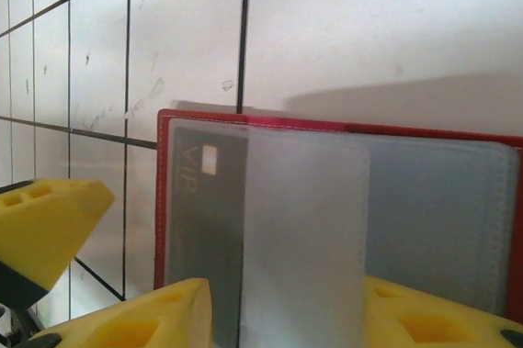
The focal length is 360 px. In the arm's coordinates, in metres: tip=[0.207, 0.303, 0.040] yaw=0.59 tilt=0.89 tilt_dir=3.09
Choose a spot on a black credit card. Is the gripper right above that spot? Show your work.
Black credit card: pixel (208, 181)
Going straight down, the gripper lands at: (321, 278)
Gap right in the picture ≈ -0.060 m
Gap up in the picture ≈ 0.028 m
Picture right, in the arm's axes = (cos(yaw), sin(yaw)) = (cos(0.59), sin(0.59)) = (0.831, 0.556)
Picture up, in the arm's axes = (-sin(yaw), cos(yaw)) = (-0.556, 0.831)
Move = gap right × picture right + gap up × picture up = -0.060 × (0.831, 0.556) + 0.028 × (-0.556, 0.831) = (-0.065, -0.010) m
Target = tip + move = (0.207, 0.303) + (-0.065, -0.010) = (0.142, 0.293) m
Distance to move = √((-0.065)² + (-0.010)²) = 0.066 m
Lined up (within 0.02 m)? 0.066 ≥ 0.02, so no
